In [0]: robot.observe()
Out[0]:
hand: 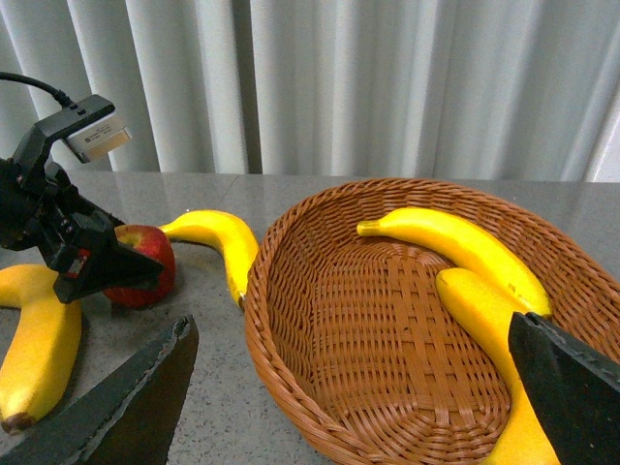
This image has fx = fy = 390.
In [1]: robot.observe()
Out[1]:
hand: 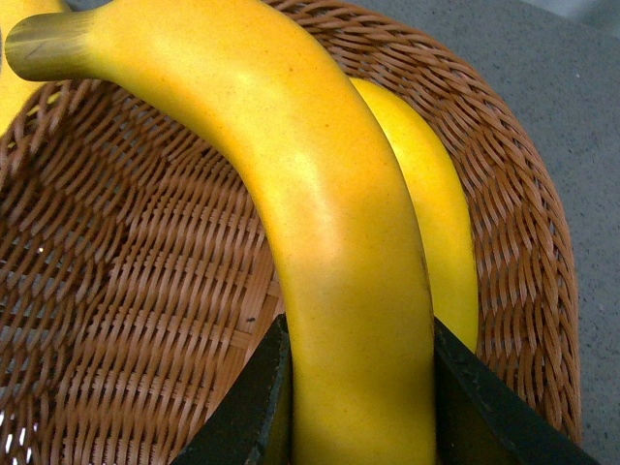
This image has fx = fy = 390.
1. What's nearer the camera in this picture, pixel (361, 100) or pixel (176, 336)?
It looks like pixel (361, 100) is nearer.
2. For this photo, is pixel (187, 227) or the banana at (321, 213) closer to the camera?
The nearer one is the banana at (321, 213).
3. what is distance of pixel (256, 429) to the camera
Roughly 0.062 metres.
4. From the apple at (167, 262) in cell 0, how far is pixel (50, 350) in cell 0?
I get 0.113 metres.
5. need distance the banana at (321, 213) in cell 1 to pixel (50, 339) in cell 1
Roughly 0.168 metres.
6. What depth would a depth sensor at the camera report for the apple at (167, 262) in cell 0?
0.349 metres.
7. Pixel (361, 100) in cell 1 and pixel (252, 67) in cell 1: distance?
0.024 metres or so.
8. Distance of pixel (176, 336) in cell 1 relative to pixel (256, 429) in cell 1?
They're about 0.146 metres apart.
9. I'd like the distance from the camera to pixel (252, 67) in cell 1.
Roughly 0.077 metres from the viewpoint.
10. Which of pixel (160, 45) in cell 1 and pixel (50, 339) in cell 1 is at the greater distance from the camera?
Pixel (50, 339) in cell 1 is deeper.
